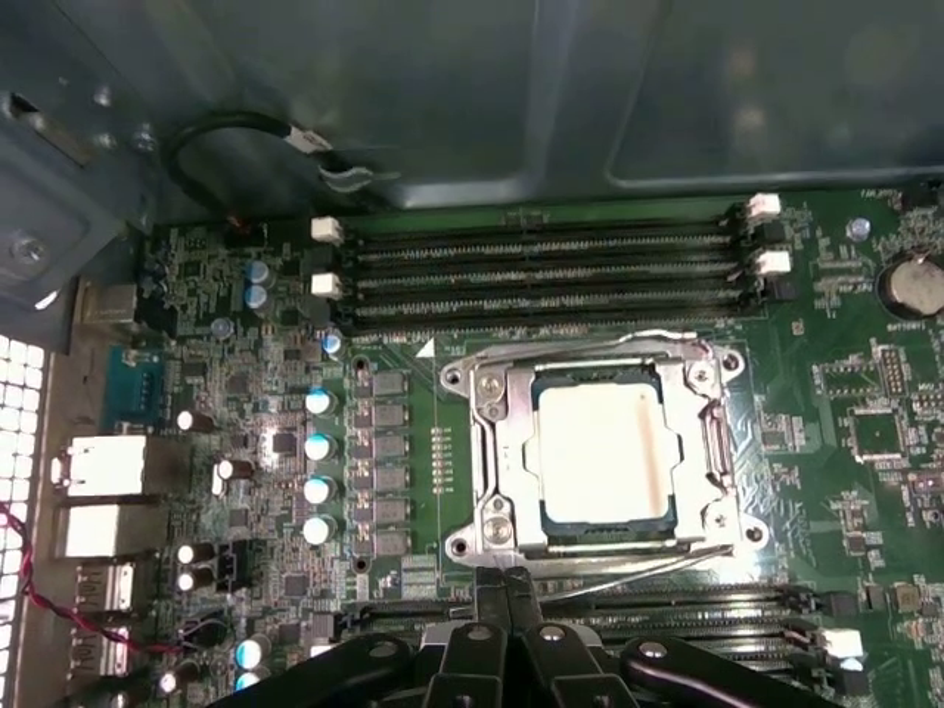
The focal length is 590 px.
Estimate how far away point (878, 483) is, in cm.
18.8
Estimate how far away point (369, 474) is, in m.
0.193
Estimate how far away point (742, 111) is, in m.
0.169
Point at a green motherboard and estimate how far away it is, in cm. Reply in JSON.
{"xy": [837, 398], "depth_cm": 19.4}
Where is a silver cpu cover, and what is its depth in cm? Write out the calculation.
Position in the image: (601, 441)
Endpoints: (473, 456), (729, 450)
Size in the image = sqrt((729 - 473)**2 + (456 - 450)**2) = 256 px
Actual size ~ 8.2 cm
Depth = focal length * actual size / size in the image = 590 * 8.2 / 256 = 18.9 cm
